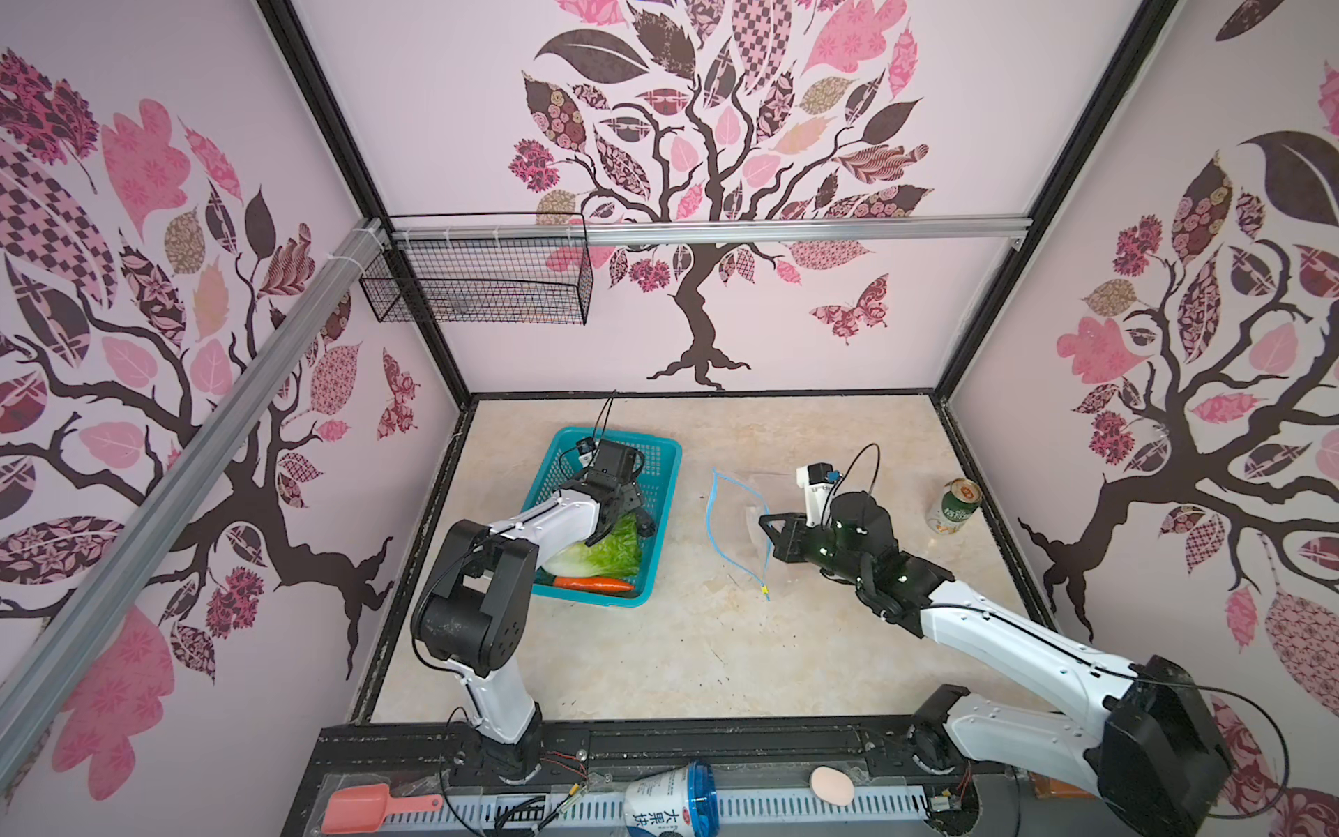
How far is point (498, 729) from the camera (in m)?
0.615
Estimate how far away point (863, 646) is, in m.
0.865
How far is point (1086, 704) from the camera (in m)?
0.437
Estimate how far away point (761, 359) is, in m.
1.225
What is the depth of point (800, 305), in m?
1.104
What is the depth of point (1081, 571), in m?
0.860
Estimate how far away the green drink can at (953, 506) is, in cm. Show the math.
Actual size ~ 12.3 cm
Endpoints: (935, 533), (971, 479)
Apparent size = sqrt((971 - 935)**2 + (533 - 479)**2) = 65 px
Focal length ~ 510 px
Distance = focal length * actual size / apparent size = 510 * 12.3 / 65 = 96.5 cm
